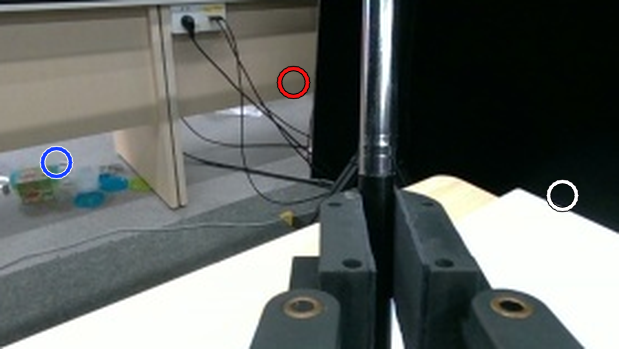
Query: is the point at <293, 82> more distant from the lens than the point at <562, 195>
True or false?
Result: true
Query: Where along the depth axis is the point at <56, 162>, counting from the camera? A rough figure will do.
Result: 7 ft from the camera.
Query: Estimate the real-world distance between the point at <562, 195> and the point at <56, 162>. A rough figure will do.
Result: ~6 ft
